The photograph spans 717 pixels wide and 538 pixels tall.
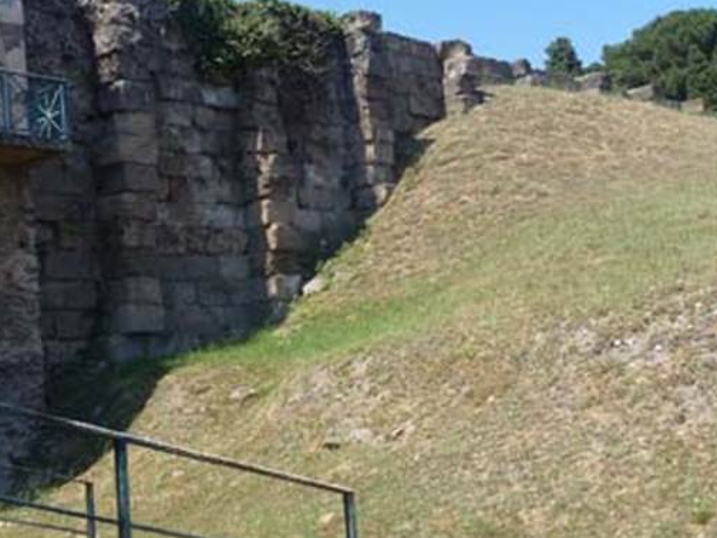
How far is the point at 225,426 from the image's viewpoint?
574 inches

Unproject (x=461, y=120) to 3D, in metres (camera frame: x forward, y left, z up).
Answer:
(22.16, -1.67, 2.41)

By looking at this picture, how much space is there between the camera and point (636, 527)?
32.7ft

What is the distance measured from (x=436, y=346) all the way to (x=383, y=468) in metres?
2.25

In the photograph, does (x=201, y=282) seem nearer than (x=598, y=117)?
Yes

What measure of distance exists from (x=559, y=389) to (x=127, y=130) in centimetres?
745

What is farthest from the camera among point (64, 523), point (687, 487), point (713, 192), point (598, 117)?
point (598, 117)

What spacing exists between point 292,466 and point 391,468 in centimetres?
125

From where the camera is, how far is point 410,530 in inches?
423

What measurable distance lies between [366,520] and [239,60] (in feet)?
30.8

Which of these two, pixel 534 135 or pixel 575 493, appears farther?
pixel 534 135

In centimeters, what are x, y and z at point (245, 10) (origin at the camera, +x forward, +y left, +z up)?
(1938, 161, 368)

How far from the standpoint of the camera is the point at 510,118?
22342mm

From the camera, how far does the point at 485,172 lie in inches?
798

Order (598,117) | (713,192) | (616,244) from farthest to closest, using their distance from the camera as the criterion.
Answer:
(598,117)
(713,192)
(616,244)

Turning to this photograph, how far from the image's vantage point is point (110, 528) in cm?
1262

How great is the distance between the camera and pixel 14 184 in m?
15.7

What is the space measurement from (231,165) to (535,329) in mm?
6591

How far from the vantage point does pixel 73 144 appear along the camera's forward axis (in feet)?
56.8

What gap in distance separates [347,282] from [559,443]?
7337 mm

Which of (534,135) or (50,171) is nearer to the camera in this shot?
(50,171)

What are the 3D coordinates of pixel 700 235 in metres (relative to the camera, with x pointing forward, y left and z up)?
(15.77, -3.89, 0.39)

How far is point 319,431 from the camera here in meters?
13.4
